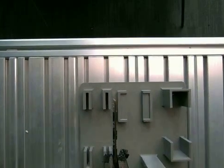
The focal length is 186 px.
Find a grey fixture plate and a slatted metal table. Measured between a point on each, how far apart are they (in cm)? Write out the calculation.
Grey fixture plate: pixel (133, 133), depth: about 35.6 cm
Slatted metal table: pixel (38, 110), depth: about 36.3 cm
Offset in the image plane: about 19.1 cm
Depth offset = 36.3 - 35.6 = 0.7 cm
Distance = sqrt(offset in the image plane^2 + depth offset^2) = sqrt(19.1^2 + 0.7^2) = 19.1 cm
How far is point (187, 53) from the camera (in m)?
0.366
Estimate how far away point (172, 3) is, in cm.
118.4
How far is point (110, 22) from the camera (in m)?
1.177
